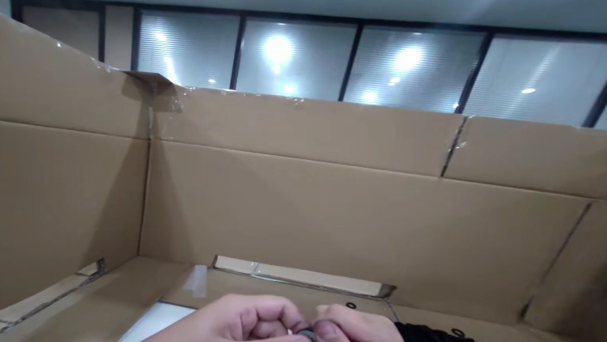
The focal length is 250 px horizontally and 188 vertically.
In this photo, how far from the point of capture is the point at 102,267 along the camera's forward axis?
1.713 feet

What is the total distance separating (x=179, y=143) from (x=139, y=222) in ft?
1.07

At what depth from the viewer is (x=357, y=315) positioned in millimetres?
164

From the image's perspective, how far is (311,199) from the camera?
63.4 cm

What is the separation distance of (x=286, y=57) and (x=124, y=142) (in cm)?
324.9

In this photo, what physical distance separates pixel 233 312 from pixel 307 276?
0.64 m

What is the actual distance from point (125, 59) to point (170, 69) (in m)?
0.66

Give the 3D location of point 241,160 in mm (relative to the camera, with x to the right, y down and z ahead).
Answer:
(-159, -34, 627)

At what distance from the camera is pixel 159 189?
25.11 inches

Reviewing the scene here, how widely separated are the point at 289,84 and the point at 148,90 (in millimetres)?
4172

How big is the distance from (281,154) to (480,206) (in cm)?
49.6

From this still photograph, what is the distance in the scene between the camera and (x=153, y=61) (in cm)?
271.6

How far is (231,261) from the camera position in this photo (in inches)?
28.23

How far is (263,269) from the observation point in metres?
0.71

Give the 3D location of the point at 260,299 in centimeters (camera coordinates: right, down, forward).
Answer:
(-3.3, 13.2, 17.2)

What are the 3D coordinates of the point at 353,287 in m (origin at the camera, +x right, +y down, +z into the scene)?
(0.146, 0.457, 0.695)

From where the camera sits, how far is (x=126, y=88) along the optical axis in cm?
54.7

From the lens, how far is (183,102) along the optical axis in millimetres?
625
